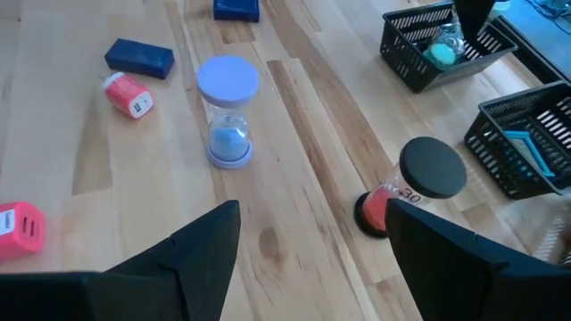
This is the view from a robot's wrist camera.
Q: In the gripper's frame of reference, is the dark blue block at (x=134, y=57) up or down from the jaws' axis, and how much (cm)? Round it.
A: 5 centimetres up
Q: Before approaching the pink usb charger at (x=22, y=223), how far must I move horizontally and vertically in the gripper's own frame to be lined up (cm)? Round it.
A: 20 centimetres to the left and 6 centimetres down
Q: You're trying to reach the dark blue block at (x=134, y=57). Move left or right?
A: left
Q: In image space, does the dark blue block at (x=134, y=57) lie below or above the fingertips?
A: above
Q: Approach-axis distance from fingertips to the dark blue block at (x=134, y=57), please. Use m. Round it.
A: about 0.24 metres
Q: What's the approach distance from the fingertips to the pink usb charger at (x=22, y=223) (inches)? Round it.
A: about 3 inches
